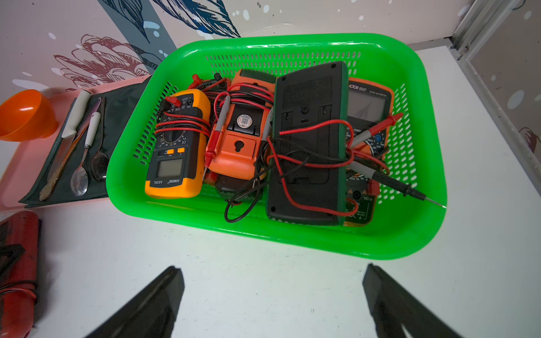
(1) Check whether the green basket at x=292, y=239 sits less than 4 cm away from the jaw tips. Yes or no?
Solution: No.
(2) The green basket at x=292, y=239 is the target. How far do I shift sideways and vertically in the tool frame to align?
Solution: 1.9 cm right; 4.9 cm down.
